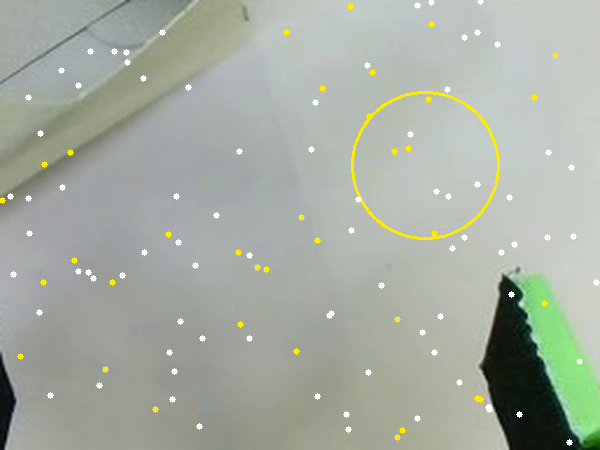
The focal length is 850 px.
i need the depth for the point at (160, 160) Maybe 23.9 centimetres.
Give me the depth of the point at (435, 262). It's roughly 24.1 centimetres from the lens.
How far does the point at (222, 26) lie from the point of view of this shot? It's roughly 21.3 centimetres from the lens.
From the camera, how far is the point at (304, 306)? About 24.3 centimetres from the camera.
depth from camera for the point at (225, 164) About 23.9 centimetres.
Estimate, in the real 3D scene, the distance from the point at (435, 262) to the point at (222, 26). ~9.0 centimetres
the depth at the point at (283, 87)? Maybe 23.7 centimetres.
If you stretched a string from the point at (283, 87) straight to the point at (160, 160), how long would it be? Roughly 4.1 centimetres in a straight line.
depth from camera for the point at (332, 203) Somewhere near 24.0 centimetres.
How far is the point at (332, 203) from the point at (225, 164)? My estimate is 3.2 centimetres.
